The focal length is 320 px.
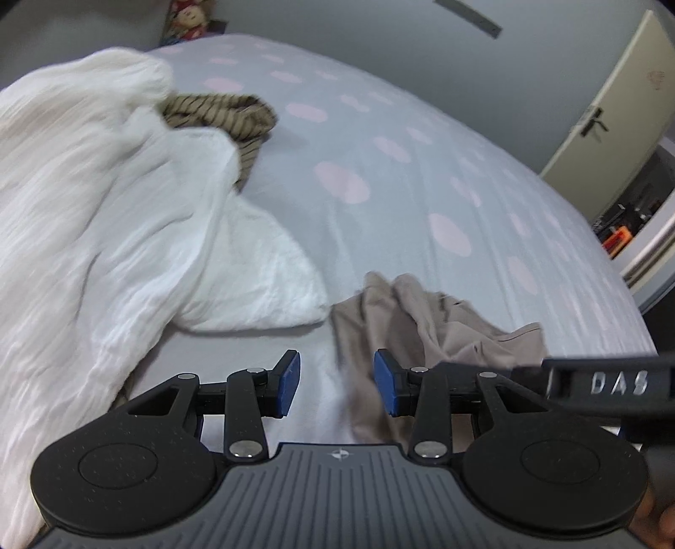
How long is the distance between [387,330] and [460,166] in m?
0.508

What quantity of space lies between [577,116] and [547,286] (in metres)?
1.767

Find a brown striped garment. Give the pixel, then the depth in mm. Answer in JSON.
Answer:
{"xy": [227, 114], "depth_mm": 285}

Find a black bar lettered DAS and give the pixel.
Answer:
(618, 384)

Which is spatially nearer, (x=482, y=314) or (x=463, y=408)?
(x=463, y=408)

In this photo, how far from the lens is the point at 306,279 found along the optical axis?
216 millimetres

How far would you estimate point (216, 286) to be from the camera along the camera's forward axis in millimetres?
182

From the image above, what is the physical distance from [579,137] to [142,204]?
217.5 centimetres

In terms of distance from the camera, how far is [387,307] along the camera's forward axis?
8.17 inches

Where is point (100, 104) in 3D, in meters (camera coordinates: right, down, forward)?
(-0.172, -0.131, 0.151)

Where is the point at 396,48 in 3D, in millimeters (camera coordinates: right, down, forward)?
(310, -1254, 1304)

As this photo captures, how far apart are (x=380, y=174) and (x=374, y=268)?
17.5 cm

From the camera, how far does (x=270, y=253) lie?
21.5 centimetres

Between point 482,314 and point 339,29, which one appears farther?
point 339,29

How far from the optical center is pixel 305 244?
0.839 feet

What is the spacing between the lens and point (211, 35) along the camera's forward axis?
50.16 inches

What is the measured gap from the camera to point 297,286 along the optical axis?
208mm

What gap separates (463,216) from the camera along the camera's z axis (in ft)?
1.360

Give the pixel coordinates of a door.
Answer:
[599,118]

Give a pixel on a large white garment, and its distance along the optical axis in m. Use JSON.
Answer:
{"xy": [106, 211], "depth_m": 0.156}

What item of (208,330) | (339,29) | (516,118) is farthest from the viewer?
(516,118)
